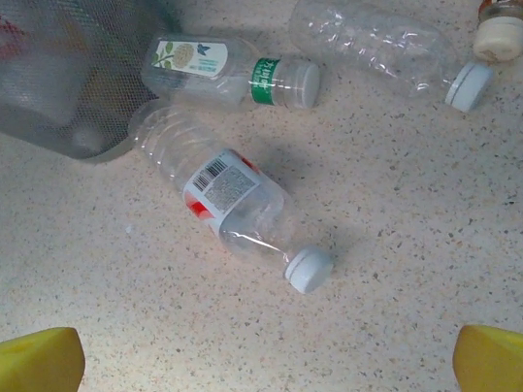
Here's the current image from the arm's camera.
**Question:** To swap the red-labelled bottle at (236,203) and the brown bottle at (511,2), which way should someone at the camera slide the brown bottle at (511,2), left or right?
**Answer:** left

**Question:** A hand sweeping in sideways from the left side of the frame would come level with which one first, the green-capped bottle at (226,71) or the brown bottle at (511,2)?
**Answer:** the green-capped bottle

